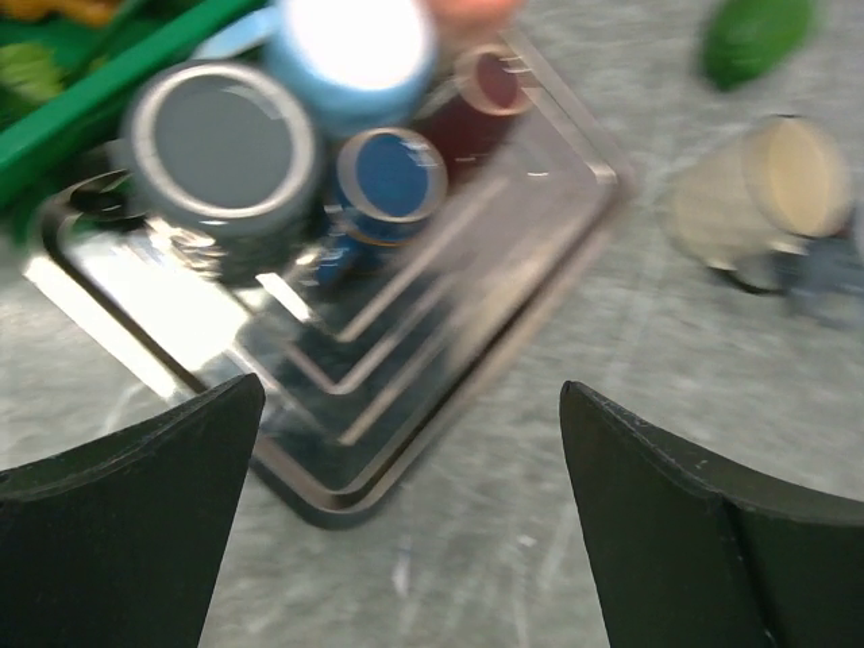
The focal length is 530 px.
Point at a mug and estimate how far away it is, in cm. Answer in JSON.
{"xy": [392, 176], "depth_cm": 26.1}
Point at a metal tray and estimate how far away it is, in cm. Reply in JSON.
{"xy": [367, 367], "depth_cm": 32.9}
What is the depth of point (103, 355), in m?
0.282
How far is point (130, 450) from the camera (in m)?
0.091
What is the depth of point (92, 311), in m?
0.280
